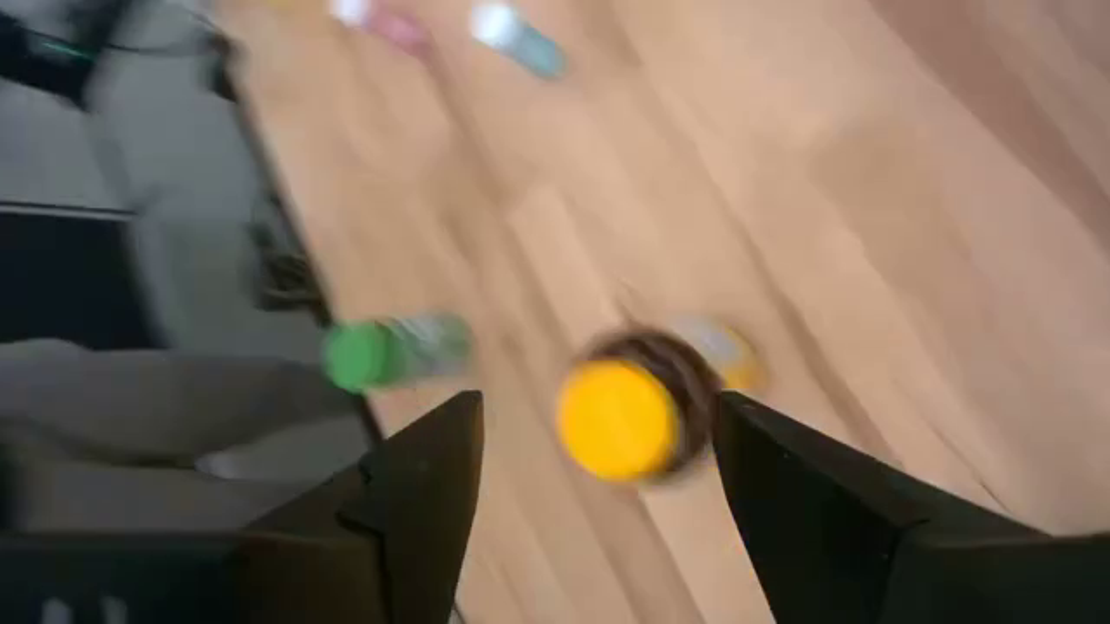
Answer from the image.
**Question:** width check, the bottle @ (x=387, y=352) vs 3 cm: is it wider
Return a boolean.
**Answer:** true

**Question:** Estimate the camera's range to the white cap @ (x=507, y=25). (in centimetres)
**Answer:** It's 32.6 cm away.

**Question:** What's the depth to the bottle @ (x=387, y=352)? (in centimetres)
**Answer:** Somewhere near 35.9 cm.

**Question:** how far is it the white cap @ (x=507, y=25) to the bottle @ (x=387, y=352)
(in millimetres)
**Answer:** Straight line: 211 mm.

